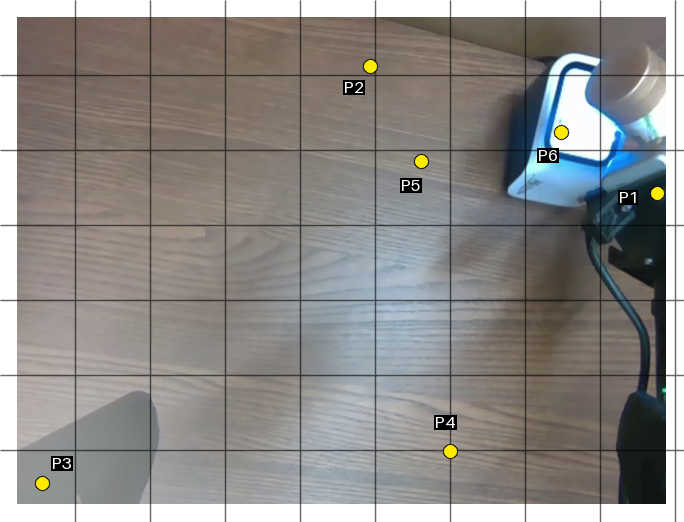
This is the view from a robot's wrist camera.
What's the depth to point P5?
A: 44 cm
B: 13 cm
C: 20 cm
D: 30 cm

A

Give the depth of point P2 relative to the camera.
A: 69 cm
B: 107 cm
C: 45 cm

C

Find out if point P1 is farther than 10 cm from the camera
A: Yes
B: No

A

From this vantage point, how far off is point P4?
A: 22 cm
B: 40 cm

B

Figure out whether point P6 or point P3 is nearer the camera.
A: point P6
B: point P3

B

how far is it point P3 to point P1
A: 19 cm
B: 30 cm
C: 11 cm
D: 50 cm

B

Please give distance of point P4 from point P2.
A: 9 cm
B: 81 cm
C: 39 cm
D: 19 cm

C

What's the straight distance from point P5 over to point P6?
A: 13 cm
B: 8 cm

A

